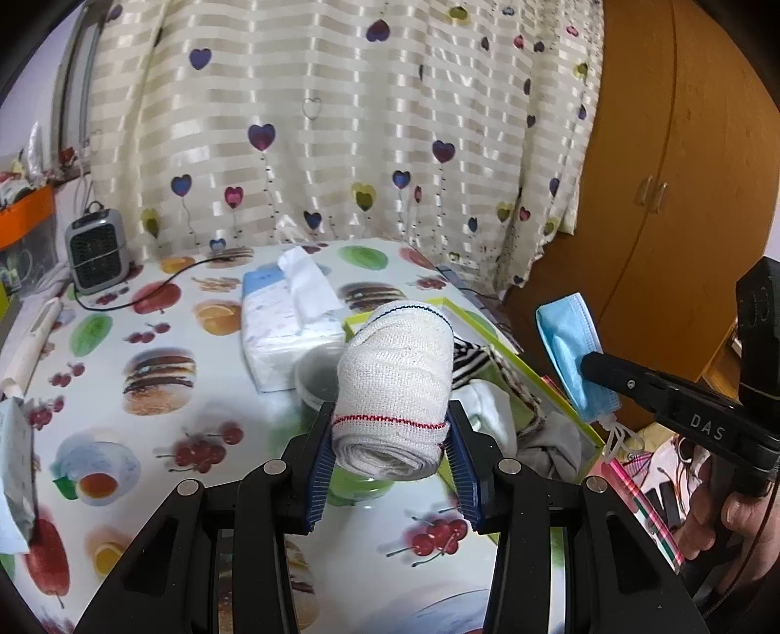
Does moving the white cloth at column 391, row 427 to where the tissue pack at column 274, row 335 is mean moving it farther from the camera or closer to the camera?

farther

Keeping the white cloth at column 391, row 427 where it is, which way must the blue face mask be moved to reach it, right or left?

left

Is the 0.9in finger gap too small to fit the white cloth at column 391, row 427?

yep

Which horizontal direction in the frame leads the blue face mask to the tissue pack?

left

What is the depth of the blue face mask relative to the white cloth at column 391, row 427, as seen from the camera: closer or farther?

farther

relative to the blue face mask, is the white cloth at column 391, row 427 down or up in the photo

down

